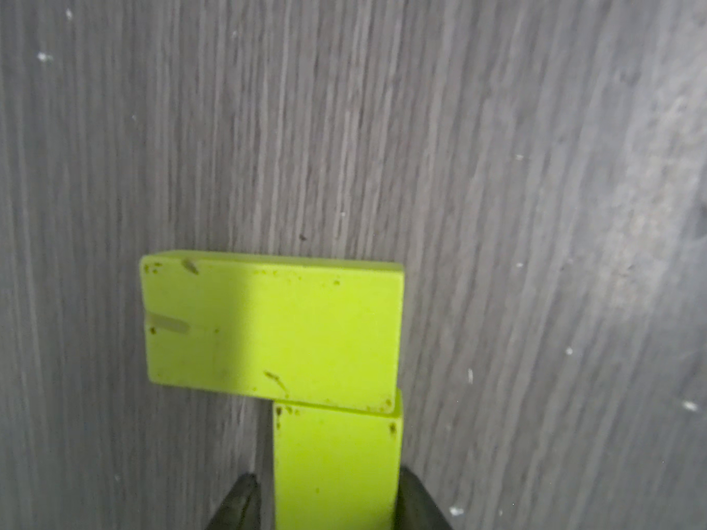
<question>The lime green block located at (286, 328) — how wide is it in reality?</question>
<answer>Around 3.0 cm.</answer>
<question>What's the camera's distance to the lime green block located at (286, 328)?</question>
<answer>Around 7.5 cm.</answer>
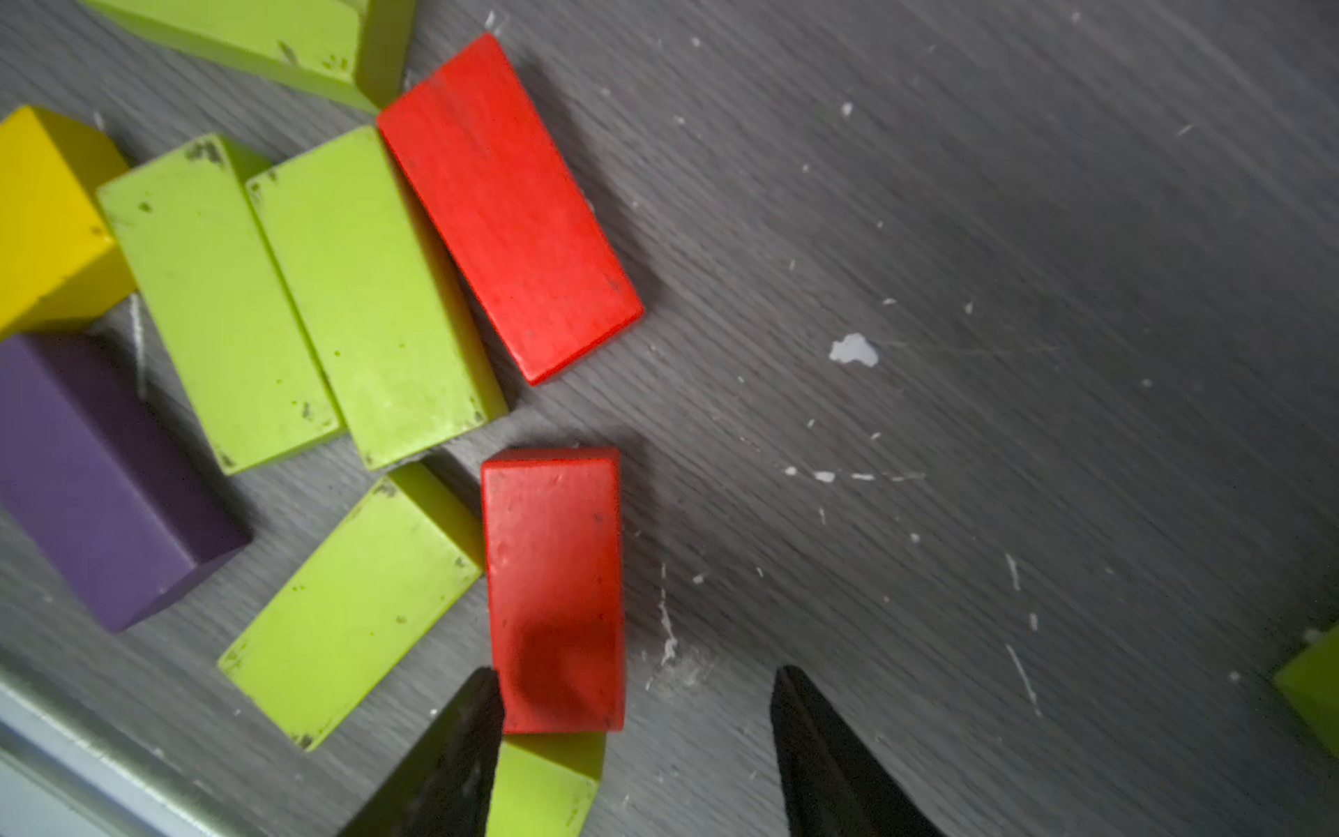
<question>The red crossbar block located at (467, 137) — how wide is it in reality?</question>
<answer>Around 2.8 cm.</answer>
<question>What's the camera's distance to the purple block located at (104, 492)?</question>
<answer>Around 10.4 cm.</answer>
